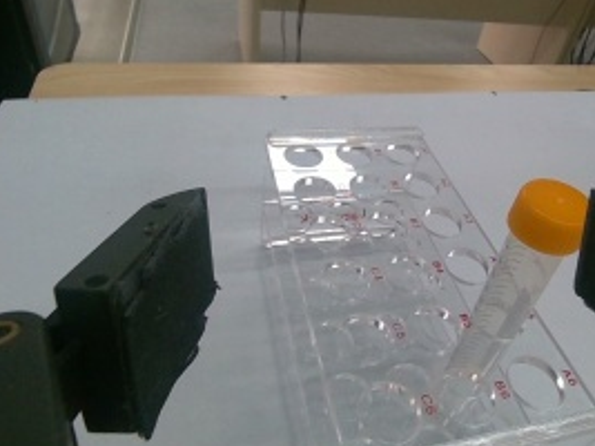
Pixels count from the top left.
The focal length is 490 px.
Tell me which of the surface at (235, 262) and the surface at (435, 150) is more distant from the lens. The surface at (435, 150).
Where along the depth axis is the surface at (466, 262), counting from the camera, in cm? 18.0 cm.
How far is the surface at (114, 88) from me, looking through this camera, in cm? 42.9 cm.
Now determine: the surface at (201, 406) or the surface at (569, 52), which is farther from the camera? The surface at (569, 52).
